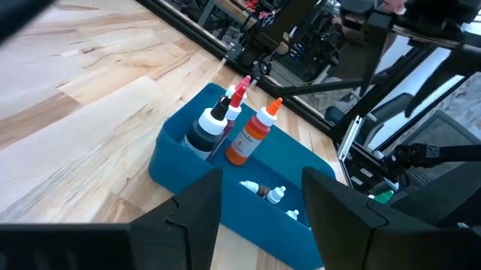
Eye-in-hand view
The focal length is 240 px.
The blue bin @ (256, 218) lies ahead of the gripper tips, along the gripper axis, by 12.2 cm.
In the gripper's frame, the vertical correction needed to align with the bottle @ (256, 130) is 5.2 cm down.
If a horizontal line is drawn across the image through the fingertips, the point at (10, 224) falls below it.
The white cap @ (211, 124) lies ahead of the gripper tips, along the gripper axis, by 13.9 cm.
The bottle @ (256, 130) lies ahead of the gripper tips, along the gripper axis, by 22.9 cm.
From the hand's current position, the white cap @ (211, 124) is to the left.
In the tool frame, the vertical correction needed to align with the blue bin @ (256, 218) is 11.8 cm down.
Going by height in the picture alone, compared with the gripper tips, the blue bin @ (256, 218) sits lower.
